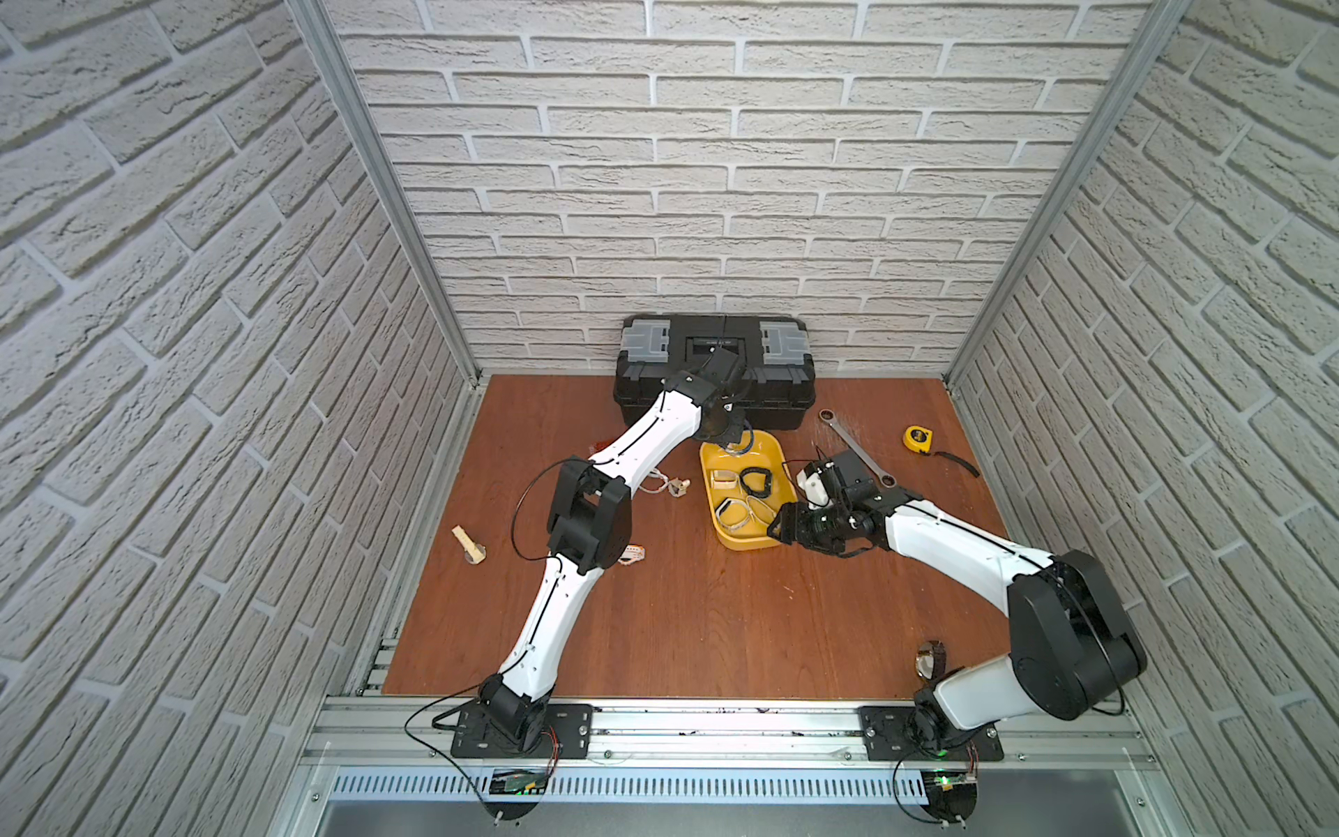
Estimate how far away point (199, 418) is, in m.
0.56
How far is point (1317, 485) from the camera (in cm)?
53.6
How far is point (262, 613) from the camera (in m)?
0.66
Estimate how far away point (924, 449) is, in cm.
108.0
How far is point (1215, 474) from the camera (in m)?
0.64
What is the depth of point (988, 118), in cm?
82.8
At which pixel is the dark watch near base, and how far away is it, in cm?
(931, 659), 77.7 cm
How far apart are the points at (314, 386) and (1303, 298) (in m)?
1.23
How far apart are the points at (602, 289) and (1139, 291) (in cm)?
92.7
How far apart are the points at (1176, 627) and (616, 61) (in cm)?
114.4
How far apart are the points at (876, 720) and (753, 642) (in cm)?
21.0
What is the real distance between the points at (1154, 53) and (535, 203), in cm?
98.9
